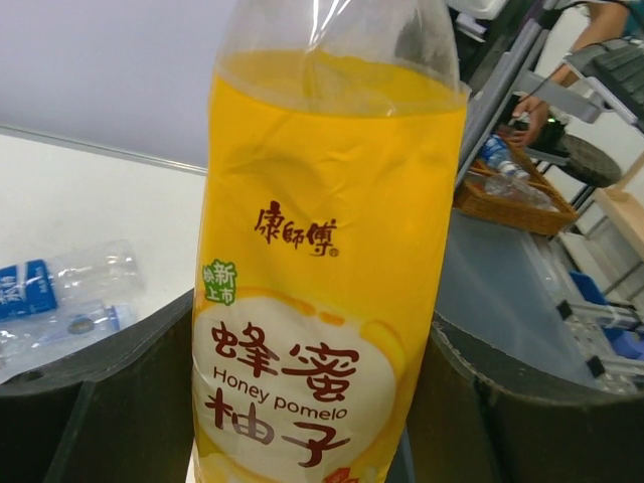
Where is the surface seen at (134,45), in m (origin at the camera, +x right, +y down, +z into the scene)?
(-0.301, -0.314, 0.695)

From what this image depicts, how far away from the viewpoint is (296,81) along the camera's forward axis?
0.074m

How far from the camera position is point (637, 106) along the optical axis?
21.23 inches

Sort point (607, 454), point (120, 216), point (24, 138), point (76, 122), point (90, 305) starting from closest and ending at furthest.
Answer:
point (607, 454) → point (90, 305) → point (120, 216) → point (24, 138) → point (76, 122)

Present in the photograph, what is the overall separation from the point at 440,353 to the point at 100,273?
0.584 meters

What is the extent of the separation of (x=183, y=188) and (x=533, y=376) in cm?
73.7

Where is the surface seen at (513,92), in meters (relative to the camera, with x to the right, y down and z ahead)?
(0.328, -0.256, 0.747)

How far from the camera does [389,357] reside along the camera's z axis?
3.48 inches

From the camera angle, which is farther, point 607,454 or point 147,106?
point 147,106

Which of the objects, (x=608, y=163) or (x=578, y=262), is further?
(x=578, y=262)

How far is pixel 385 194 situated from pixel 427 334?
3.8cm

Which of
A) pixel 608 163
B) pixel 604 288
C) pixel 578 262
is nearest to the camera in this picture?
pixel 608 163

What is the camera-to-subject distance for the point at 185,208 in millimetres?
715

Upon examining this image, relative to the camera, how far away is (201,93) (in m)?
0.753

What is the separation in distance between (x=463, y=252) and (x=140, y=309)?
60.4 cm

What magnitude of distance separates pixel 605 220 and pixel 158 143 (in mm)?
2467

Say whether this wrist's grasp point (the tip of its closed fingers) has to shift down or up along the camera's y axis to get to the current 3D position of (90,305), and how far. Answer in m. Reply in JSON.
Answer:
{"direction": "down", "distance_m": 0.061}

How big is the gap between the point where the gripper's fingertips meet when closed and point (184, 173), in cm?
68.8

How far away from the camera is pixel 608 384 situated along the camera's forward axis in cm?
70.2

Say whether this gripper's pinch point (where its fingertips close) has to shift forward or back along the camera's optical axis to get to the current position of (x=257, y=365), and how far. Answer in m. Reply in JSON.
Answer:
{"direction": "back", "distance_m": 0.068}

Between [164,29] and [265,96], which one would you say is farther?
[164,29]

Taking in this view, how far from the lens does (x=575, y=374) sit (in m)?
0.717

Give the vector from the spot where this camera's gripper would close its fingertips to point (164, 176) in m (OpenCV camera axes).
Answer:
(-0.268, -0.132, 0.607)

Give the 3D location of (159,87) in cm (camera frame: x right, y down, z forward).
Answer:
(-27.8, -26.4, 74.2)

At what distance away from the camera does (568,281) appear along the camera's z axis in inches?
34.77

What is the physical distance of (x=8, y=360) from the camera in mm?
451

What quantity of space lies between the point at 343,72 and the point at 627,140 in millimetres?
2796
